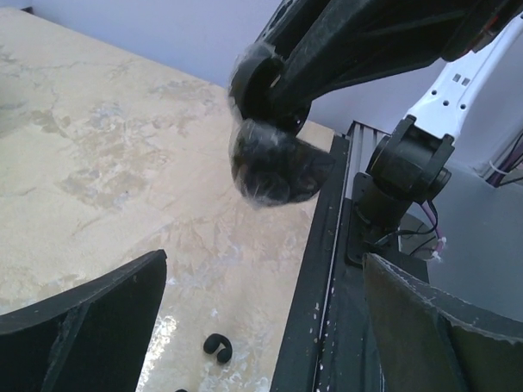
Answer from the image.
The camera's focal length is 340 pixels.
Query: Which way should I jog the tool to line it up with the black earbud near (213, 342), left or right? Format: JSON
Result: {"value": "left"}
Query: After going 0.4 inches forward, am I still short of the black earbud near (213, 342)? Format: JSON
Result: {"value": true}
